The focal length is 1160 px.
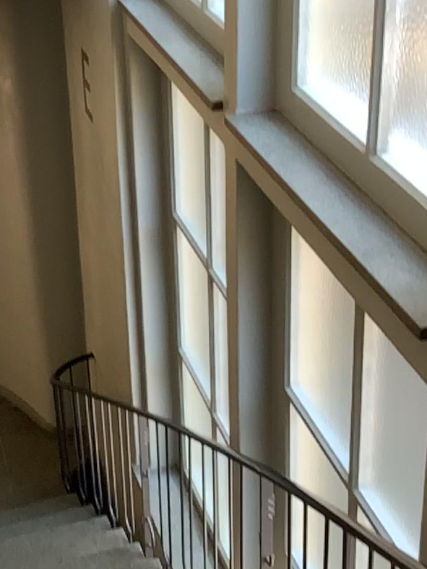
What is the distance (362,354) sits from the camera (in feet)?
12.4

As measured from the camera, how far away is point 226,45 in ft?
14.6

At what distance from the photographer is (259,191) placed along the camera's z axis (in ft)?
14.1

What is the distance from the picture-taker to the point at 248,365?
4.81m

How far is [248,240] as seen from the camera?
468 cm

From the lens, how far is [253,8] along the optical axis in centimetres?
401

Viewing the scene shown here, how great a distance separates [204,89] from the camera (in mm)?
4783

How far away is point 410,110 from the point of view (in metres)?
3.25

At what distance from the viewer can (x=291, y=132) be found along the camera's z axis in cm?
401
